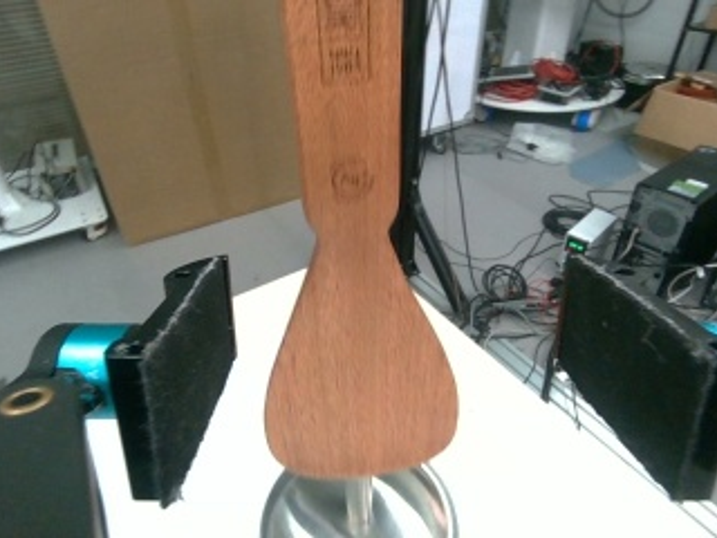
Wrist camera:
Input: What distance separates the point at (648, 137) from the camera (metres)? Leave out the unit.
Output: 2.282
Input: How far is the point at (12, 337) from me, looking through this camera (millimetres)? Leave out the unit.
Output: 1436
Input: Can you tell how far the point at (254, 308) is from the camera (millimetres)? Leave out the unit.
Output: 571
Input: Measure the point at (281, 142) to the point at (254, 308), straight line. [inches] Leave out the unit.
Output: 56.5
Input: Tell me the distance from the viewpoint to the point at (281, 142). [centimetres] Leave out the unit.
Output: 188.9
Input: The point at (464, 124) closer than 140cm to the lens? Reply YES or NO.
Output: NO
